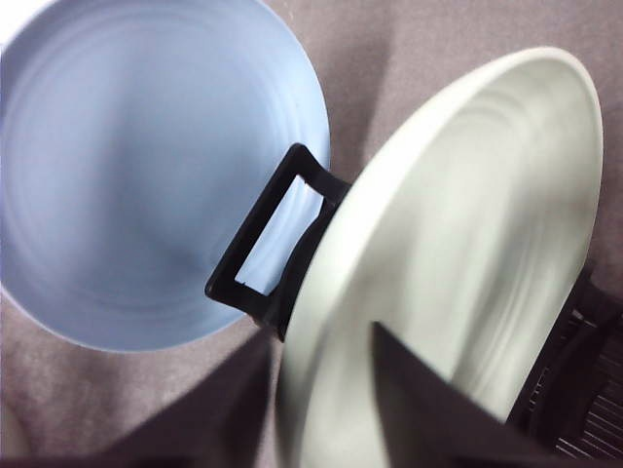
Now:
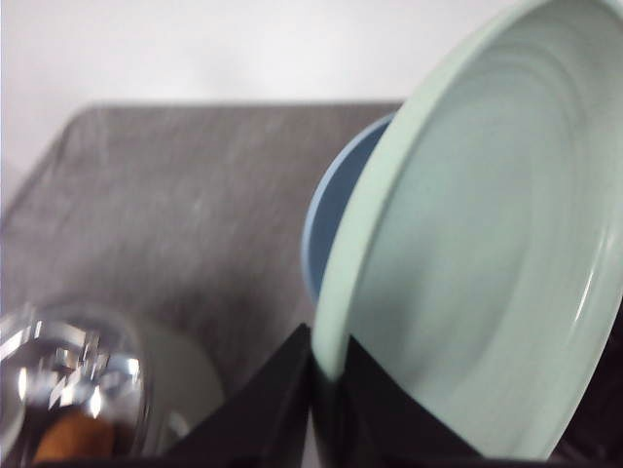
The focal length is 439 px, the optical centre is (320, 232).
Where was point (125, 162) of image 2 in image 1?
out of view
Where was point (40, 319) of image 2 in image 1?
out of view
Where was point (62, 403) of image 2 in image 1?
out of view
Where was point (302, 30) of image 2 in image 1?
out of view
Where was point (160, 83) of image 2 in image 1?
out of view
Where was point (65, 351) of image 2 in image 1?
out of view
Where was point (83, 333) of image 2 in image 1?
out of view
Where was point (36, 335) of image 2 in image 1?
out of view
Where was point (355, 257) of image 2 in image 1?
moved
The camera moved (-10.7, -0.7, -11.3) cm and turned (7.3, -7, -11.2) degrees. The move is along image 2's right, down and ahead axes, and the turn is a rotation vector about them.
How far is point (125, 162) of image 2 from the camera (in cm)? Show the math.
Match in image 1: out of view, so can't triangulate
Depth ≈ 74.5 cm
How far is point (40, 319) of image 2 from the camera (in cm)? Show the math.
Match in image 1: out of view, so can't triangulate
Depth ≈ 40.7 cm
